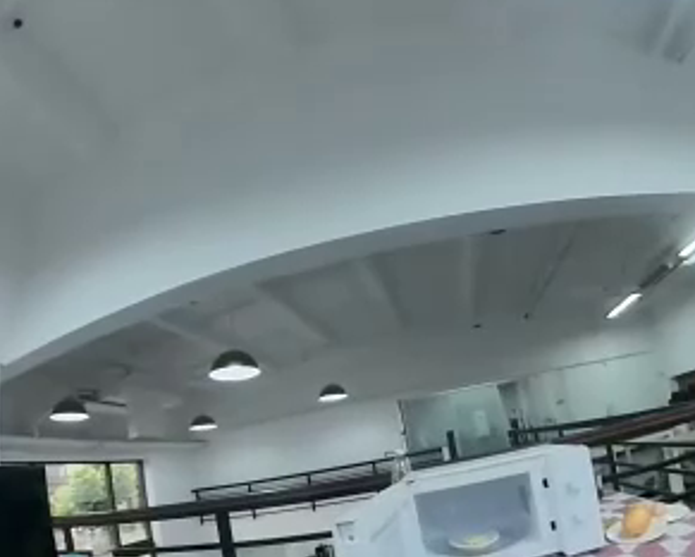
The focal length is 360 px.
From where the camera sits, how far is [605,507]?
0.750 metres

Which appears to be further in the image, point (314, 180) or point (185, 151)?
point (185, 151)

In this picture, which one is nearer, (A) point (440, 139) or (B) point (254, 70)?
(A) point (440, 139)

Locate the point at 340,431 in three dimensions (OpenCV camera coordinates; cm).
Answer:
(-18.4, 229.8, 524.8)

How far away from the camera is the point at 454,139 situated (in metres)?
1.960

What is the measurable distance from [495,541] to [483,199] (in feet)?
5.119

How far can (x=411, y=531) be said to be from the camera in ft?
2.007

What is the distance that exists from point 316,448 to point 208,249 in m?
4.179

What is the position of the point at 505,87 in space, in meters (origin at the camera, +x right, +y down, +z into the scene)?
(0.868, -1.205, 2.036)

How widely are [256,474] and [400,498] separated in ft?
18.577

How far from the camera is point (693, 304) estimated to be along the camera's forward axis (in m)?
3.578

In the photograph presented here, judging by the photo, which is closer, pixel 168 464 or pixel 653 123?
pixel 653 123

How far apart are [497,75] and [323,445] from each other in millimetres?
5119

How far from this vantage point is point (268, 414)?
5.575m

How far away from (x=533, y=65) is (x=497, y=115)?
537 millimetres

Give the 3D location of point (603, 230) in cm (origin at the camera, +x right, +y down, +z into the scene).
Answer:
(265.0, -66.4, 331.5)

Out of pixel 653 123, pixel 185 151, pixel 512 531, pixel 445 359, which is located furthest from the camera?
pixel 445 359

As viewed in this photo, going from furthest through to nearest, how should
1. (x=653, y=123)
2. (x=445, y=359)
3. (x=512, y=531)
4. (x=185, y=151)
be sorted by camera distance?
1. (x=445, y=359)
2. (x=185, y=151)
3. (x=653, y=123)
4. (x=512, y=531)

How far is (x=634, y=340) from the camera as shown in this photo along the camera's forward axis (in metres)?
4.127

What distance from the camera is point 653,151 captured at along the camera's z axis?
1.640 meters

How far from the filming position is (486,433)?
4861mm

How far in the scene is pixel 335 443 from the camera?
17.043ft

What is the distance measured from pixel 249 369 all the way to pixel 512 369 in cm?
354.8
